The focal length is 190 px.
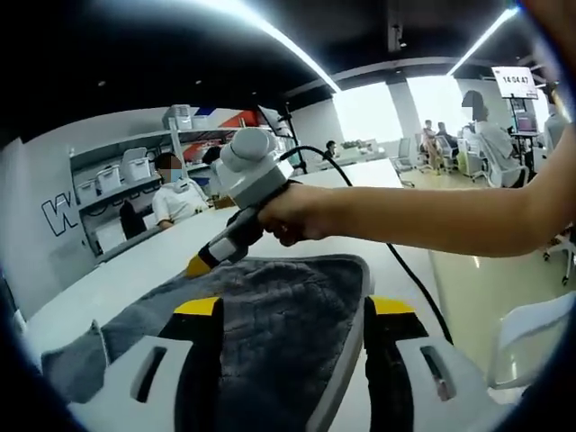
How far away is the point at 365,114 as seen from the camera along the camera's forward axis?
4402mm

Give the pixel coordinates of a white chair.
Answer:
(540, 333)

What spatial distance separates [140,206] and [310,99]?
16.153ft

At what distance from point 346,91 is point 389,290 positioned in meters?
5.706

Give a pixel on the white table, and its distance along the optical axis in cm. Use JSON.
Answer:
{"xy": [136, 270], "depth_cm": 40.5}

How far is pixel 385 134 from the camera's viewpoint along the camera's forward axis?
14.302 ft

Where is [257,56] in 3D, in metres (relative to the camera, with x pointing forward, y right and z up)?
(2.298, -0.562, 2.619)

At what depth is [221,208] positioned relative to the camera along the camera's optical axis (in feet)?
3.609

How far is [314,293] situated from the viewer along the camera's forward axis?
17.8cm

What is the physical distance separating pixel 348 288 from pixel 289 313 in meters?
0.061

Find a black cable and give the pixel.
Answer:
(419, 286)

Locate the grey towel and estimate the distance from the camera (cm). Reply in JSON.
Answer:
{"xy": [278, 301], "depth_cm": 18.0}

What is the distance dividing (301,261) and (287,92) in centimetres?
508.1

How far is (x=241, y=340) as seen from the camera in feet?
0.451

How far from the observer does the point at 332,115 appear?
4732 mm

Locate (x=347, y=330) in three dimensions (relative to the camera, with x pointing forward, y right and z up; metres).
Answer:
(0.124, 0.043, -0.088)

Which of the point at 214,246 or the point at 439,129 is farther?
the point at 439,129

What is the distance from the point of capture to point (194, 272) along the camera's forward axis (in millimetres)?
201

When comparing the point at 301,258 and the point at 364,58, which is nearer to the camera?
the point at 301,258

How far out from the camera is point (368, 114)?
4379 millimetres

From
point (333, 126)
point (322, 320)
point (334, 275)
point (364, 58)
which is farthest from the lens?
point (333, 126)
